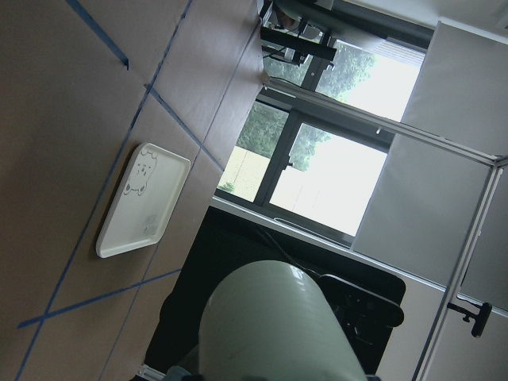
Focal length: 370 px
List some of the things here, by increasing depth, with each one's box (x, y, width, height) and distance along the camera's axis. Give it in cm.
- white rectangular tray: [96, 143, 94, 115]; 75.5 cm
- black clamp: [447, 302, 45, 35]; 114.4 cm
- aluminum frame: [265, 79, 243, 302]; 126.4 cm

